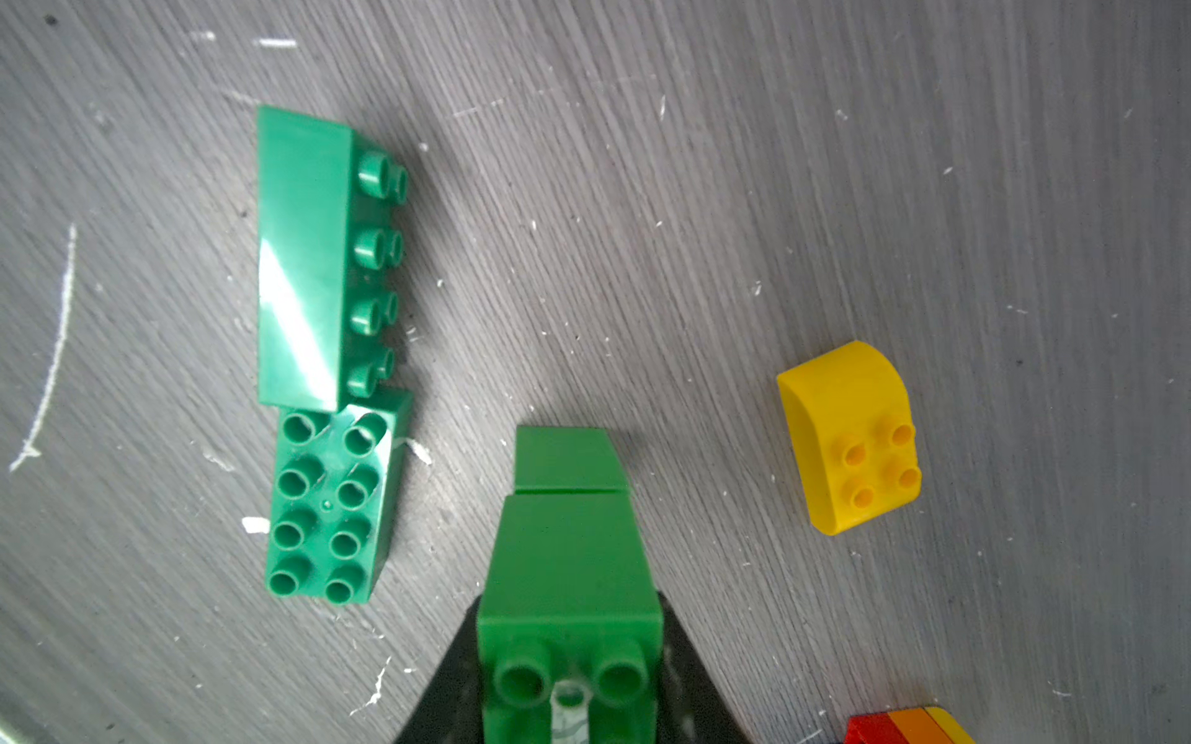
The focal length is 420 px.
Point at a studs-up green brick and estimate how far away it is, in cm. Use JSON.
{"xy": [543, 649], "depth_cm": 7.3}
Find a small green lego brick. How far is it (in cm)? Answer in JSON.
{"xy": [332, 184], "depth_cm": 9.1}
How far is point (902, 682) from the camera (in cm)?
19.2
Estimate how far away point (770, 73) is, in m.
0.12
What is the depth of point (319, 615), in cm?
15.4
